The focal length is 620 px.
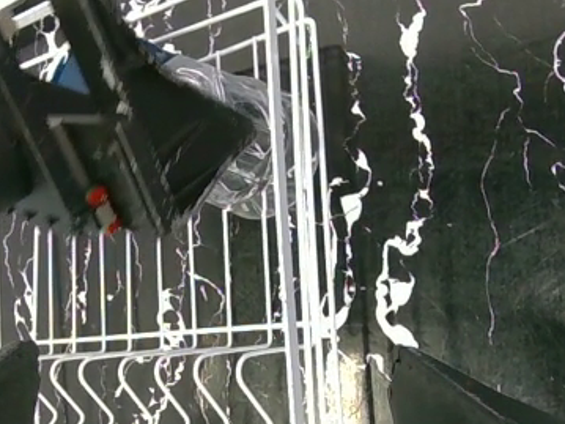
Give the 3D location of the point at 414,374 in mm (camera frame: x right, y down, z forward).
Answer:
(28, 34, 130)

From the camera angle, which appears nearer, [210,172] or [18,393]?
[18,393]

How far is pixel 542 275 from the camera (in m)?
0.346

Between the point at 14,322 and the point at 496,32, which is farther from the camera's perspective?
the point at 14,322

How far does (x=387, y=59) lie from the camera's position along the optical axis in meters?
0.404

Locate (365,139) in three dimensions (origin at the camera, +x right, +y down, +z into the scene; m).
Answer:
(0.051, -0.045, 0.403)

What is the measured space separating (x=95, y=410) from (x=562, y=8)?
1.373 ft

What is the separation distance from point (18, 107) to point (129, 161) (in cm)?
4.4

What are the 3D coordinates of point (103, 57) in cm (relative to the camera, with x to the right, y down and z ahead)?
(-6.1, -5.2, 21.1)

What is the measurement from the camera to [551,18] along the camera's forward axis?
0.365 meters

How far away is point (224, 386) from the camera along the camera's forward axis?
423 millimetres

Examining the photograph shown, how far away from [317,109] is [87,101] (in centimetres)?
20.8

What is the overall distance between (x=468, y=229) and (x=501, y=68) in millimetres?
92

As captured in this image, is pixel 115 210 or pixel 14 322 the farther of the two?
pixel 14 322

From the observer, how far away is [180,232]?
459 millimetres

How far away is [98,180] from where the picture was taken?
0.244 m

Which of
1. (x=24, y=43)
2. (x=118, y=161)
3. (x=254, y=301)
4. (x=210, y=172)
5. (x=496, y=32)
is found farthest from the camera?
(x=24, y=43)

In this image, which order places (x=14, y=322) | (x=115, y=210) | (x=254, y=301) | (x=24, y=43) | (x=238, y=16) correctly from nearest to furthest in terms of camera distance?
1. (x=115, y=210)
2. (x=254, y=301)
3. (x=238, y=16)
4. (x=14, y=322)
5. (x=24, y=43)

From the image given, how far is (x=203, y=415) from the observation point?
42.7 centimetres

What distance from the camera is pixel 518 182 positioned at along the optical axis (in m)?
0.359

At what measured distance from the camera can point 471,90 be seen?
1.241 ft

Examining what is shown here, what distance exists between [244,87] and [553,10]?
173 millimetres

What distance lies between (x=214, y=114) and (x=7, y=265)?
362 millimetres
